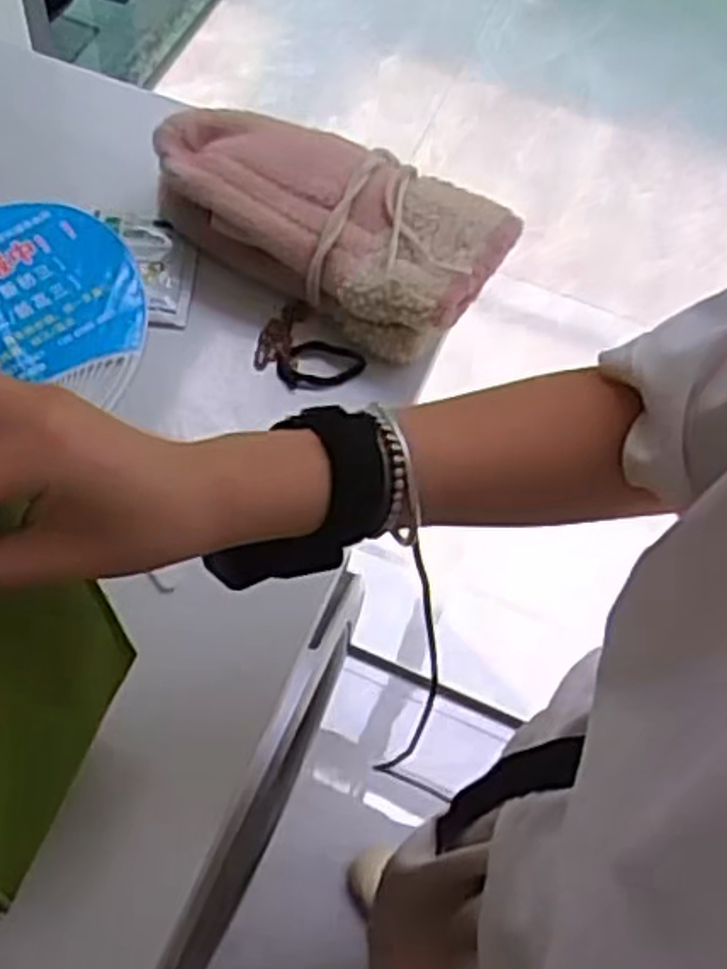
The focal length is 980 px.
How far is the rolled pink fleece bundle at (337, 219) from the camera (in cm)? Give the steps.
Endpoints: (152, 142), (483, 290)
Physical size: about 23.9 cm
Size in pixels = sqrt((483 - 152)^2 + (290 - 142)^2) = 363 px
Distance = focal length * physical size / size in pixels = 980 * 23.9 / 363 = 64.5 cm
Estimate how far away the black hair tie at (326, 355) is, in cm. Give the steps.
Endpoints: (274, 365), (366, 365)
Physical size: about 6.0 cm
Size in pixels = 366 - 274 = 92 px
Distance = focal length * physical size / size in pixels = 980 * 6.0 / 92 = 63.9 cm
